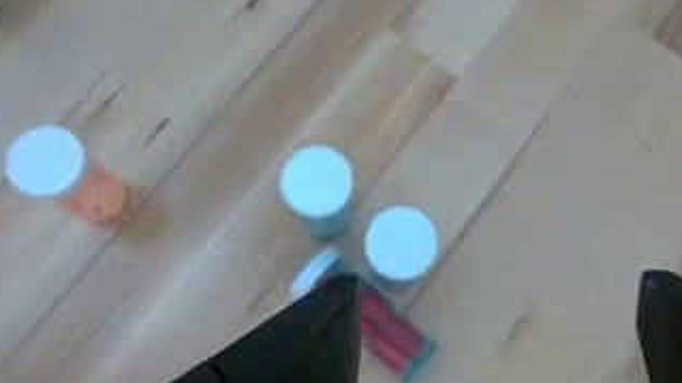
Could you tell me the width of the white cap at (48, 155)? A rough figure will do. Roughly 3 cm.
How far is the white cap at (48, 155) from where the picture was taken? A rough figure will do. Approximately 25 cm.
